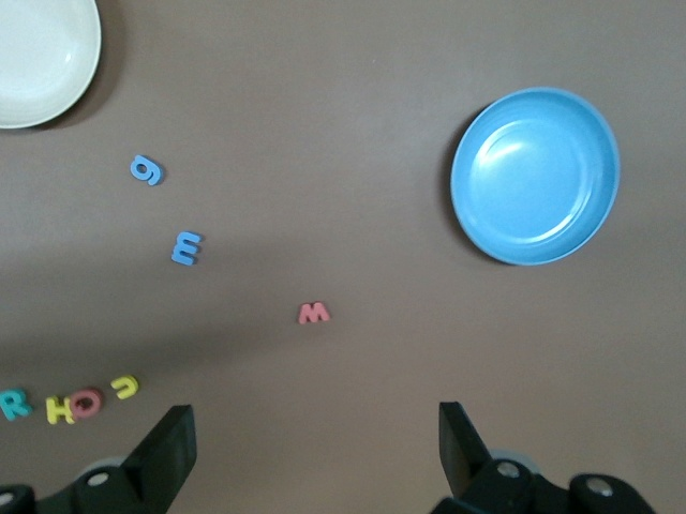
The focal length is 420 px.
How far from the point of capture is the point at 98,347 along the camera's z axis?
1.596ft

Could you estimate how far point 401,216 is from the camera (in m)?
0.489

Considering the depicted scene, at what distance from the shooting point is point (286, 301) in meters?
0.495

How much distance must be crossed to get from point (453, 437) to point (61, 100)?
1.638 feet

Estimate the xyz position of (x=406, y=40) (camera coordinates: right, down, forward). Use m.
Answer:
(0.068, -0.243, 0.457)

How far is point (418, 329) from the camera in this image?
513mm

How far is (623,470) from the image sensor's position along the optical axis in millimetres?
567

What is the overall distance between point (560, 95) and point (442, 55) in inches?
5.44

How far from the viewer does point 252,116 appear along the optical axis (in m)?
0.459

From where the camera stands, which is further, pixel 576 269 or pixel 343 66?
pixel 576 269

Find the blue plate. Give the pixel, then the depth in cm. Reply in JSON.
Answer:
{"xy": [535, 176], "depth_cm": 48.7}

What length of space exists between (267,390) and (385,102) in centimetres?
37.0

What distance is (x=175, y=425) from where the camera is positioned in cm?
13.1

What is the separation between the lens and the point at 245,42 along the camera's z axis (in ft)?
1.461

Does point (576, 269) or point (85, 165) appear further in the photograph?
point (576, 269)

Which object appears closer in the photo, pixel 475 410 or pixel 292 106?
pixel 292 106

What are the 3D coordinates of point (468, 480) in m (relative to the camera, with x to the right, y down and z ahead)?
(0.034, 0.061, 0.114)

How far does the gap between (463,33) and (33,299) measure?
57.5cm
